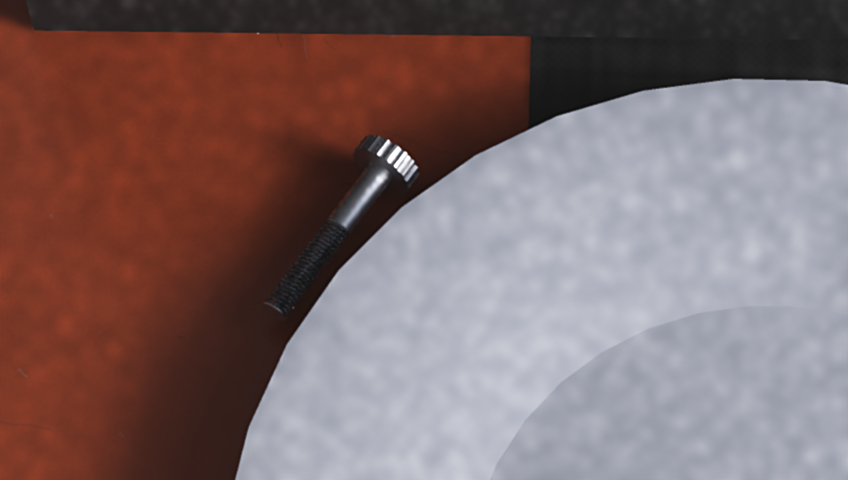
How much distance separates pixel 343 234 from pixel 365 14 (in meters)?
0.05

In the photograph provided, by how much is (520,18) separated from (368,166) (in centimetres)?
4.9

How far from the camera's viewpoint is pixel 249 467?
551mm

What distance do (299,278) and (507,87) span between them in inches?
2.65

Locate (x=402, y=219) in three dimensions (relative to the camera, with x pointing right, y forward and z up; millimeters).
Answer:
(-4, 575, 4)

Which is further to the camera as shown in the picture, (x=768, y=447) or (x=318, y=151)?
(x=318, y=151)

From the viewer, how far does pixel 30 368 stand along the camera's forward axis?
1.899 feet

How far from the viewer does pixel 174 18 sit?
1.994 ft

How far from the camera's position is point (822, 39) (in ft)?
2.00

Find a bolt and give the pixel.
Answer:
(374,178)

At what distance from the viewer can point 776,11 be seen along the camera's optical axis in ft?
1.97

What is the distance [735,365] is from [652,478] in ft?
0.10

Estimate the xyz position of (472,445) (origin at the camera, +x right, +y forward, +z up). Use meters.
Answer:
(0.010, 0.563, -0.042)

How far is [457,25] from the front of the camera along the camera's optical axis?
60.8 cm

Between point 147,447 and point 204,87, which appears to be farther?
point 204,87

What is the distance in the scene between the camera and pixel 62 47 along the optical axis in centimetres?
61.2

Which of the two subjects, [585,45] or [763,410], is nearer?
[763,410]

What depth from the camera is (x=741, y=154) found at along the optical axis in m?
0.58
